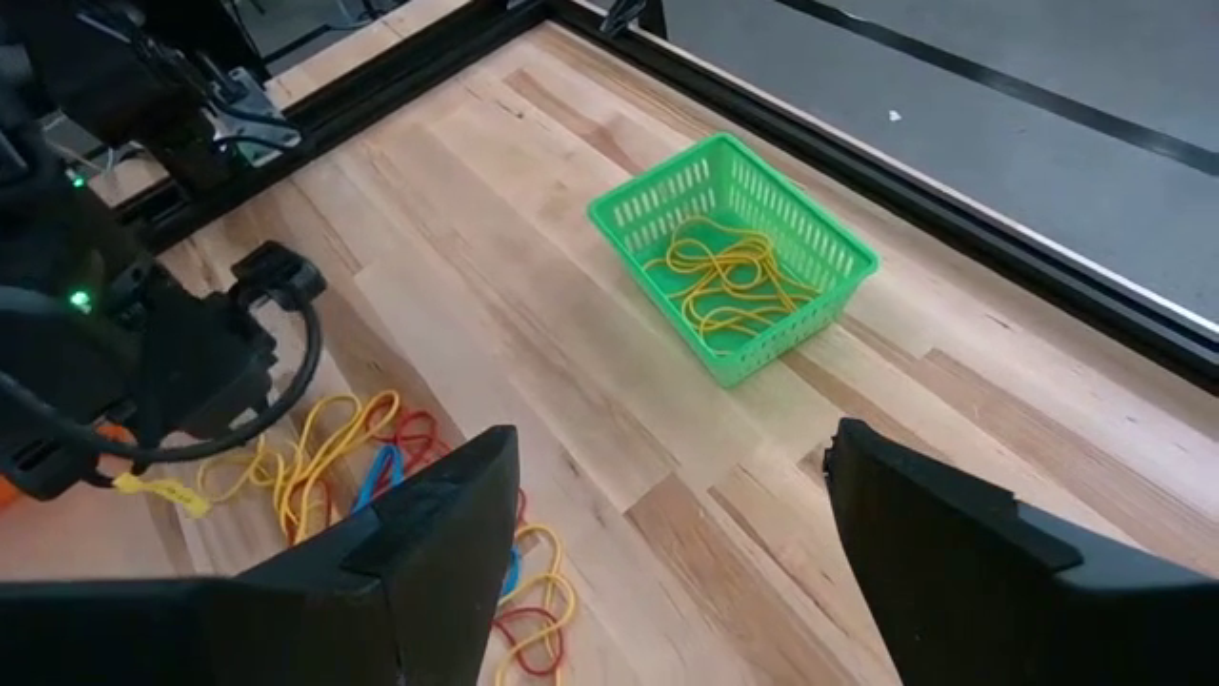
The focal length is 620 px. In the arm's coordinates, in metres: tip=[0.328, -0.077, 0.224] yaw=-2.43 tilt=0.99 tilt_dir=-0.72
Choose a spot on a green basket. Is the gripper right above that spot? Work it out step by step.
Green basket: pixel (717, 181)
Where the gripper would land: (740, 656)
Gap right in the picture ≈ 0.016 m (measured parallel to the ground, though from here the point appears left of the landing spot)
Gap up in the picture ≈ 0.298 m
Picture right, in the arm's axes = (cos(yaw), sin(yaw)) = (cos(-2.43), sin(-2.43)) = (-0.757, -0.653)
Picture up, in the arm's axes = (-sin(yaw), cos(yaw)) = (0.653, -0.757)
Move = gap right * picture right + gap up * picture up = 0.016 * (-0.757, -0.653) + 0.298 * (0.653, -0.757) = (0.182, -0.236) m
New position = tip + move = (0.328, -0.077) + (0.182, -0.236) = (0.510, -0.313) m
Length of the move = sqrt(0.182^2 + (-0.236)^2) = 0.298 m
Lined up (within 0.02 m)? 0.298 >= 0.02, so no
